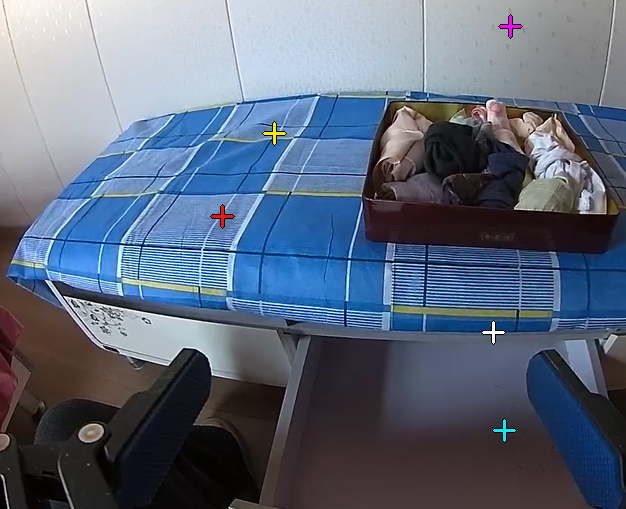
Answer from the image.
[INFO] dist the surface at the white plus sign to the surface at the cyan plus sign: 23.4cm
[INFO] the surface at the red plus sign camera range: 47.8cm
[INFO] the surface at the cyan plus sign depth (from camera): 46.7cm
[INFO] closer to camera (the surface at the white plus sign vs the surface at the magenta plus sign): The surface at the white plus sign
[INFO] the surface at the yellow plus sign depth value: 63.9cm
